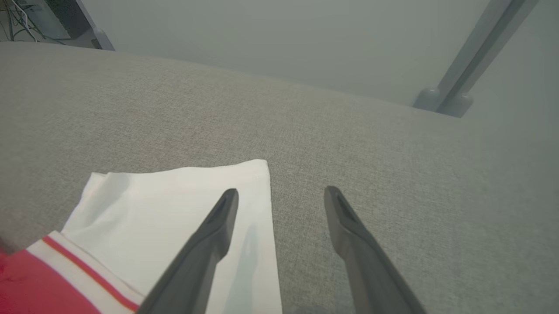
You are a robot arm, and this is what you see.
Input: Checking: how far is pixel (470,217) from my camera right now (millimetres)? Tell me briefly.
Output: In camera coordinates, pixel (470,217) has a depth of 152 mm.
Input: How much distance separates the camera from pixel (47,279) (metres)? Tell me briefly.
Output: From the viewpoint of this photo, pixel (47,279) is 0.12 m away.
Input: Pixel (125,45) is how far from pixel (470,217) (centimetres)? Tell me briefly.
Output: Pixel (470,217) and pixel (125,45) are 84 cm apart.
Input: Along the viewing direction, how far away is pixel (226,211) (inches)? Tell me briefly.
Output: Looking through the camera, pixel (226,211) is about 4 in away.
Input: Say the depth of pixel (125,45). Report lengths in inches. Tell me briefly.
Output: In this image, the depth of pixel (125,45) is roughly 24 in.
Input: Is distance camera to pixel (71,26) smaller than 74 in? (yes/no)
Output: yes
